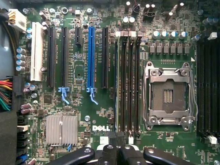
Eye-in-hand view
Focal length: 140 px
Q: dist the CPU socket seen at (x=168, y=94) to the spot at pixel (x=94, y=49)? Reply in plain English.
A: distance from the CPU socket seen at (x=168, y=94) to the spot at pixel (x=94, y=49) is roughly 13.1 centimetres
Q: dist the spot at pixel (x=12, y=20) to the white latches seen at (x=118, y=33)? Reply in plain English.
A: distance from the spot at pixel (x=12, y=20) to the white latches seen at (x=118, y=33) is roughly 14.9 centimetres
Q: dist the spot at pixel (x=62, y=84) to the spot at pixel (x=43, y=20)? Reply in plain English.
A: distance from the spot at pixel (x=62, y=84) to the spot at pixel (x=43, y=20) is roughly 10.7 centimetres
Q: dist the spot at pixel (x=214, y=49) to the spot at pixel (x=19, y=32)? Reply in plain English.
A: distance from the spot at pixel (x=214, y=49) to the spot at pixel (x=19, y=32) is roughly 30.2 centimetres
